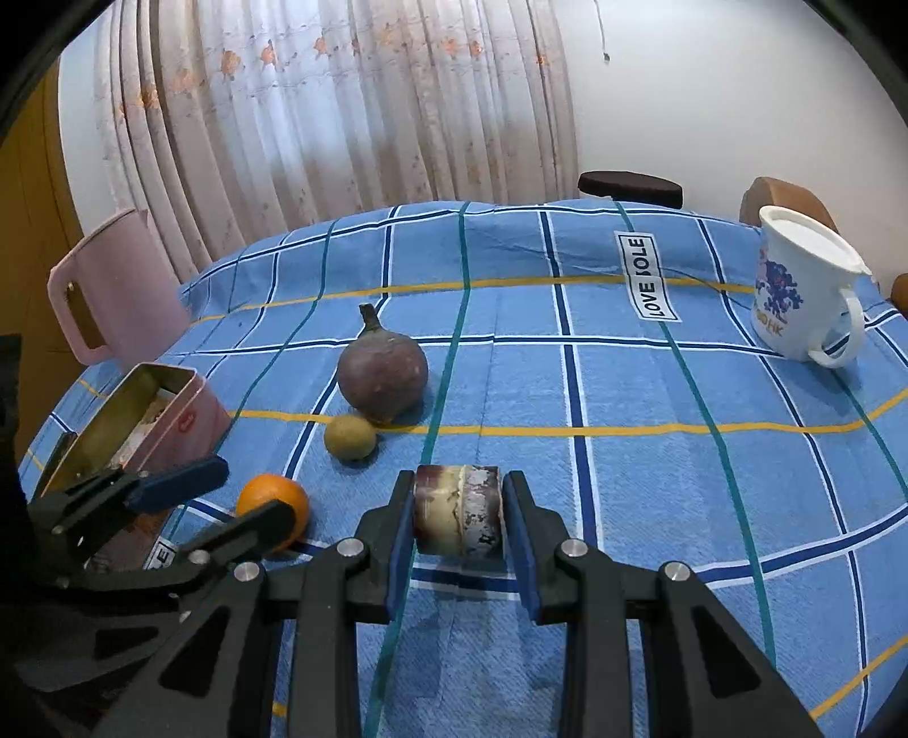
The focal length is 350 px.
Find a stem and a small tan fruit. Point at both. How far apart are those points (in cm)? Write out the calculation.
Stem: pixel (367, 308), depth ≈ 18.5 cm
Small tan fruit: pixel (348, 434), depth ≈ 16.6 cm
Gap across the image ≈ 6.7 cm
Depth gap = 18.5 − 16.6 = 1.9 cm
Straight-line distance = √(gap across the image² + depth gap²) = √(6.7² + 1.9²) = 7.0 cm
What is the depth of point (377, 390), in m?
0.17
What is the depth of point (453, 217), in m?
0.30
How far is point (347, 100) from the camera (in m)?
0.86
